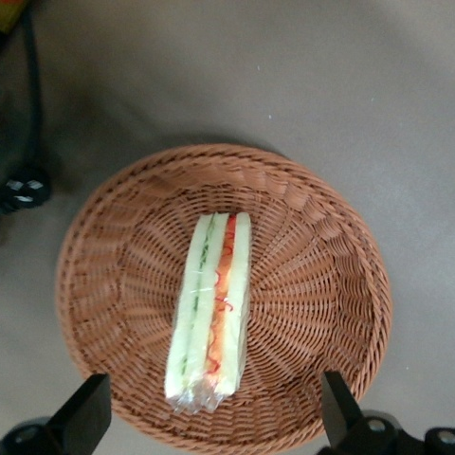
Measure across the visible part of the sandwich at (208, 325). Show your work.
True size ≈ 15.6 cm
Edge pixels: (202, 408), (217, 212)
Apparent size = √((217 − 202)² + (408 − 212)²) = 197 px
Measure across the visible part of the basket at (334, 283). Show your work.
True size ≈ 28.8 cm
Edge pixels: (56, 299), (391, 299)
Apparent size = 391 − 56 = 335 px
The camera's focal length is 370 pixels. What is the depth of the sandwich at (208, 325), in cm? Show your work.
Distance from the camera = focal length × true size / apparent size = 370 × 15.6 / 197 = 29.3 cm
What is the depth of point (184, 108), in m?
0.336
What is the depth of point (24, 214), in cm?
36.4
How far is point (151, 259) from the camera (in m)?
0.353
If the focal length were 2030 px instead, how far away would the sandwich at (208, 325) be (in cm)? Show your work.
Distance from the camera = focal length × true size / apparent size = 2030 × 15.6 / 197 = 160.8 cm
